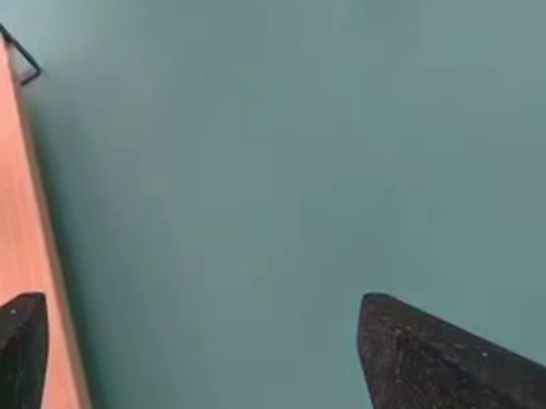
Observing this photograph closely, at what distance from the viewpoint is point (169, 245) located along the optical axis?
359 millimetres

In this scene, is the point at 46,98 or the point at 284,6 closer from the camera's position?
the point at 284,6

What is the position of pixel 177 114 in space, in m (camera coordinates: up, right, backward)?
(0.058, -0.062, -0.410)

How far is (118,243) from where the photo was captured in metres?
0.37

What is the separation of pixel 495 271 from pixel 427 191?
0.05 meters

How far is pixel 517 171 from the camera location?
1.052 ft

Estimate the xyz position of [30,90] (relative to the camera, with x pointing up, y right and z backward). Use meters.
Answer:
(0.089, -0.187, -0.474)

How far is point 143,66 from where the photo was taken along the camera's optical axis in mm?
443

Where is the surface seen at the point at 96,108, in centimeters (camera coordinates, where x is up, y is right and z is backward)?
(6.8, -12.4, -43.8)

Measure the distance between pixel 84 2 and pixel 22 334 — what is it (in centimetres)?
47.7

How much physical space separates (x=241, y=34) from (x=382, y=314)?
1.153 ft

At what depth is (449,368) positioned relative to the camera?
0.09 m

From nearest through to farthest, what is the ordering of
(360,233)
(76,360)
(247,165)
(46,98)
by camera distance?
(76,360)
(360,233)
(247,165)
(46,98)

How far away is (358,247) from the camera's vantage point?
324 millimetres

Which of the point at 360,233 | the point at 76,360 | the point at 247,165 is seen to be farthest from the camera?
the point at 247,165

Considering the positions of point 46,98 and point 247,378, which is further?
point 46,98

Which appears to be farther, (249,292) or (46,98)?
(46,98)

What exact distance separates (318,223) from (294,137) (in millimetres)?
58

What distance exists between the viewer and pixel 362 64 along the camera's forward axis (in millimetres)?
382

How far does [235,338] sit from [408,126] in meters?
0.14

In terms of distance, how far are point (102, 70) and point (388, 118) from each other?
215mm

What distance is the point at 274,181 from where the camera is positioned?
359mm

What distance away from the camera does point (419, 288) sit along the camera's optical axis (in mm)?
305
